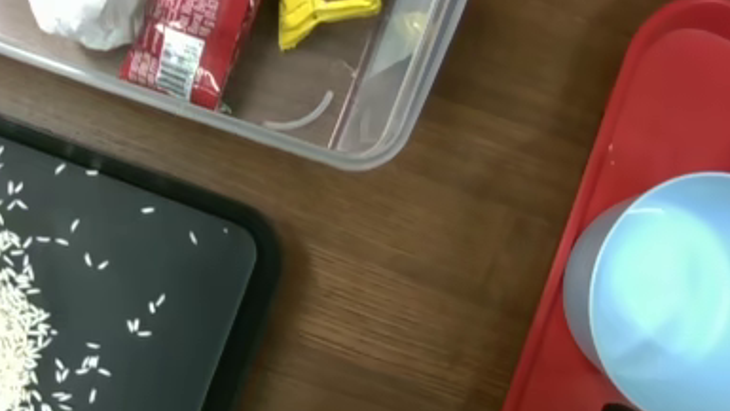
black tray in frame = yes
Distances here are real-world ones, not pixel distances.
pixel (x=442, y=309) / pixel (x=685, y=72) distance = 0.183 m
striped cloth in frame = no
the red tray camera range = 0.348 m
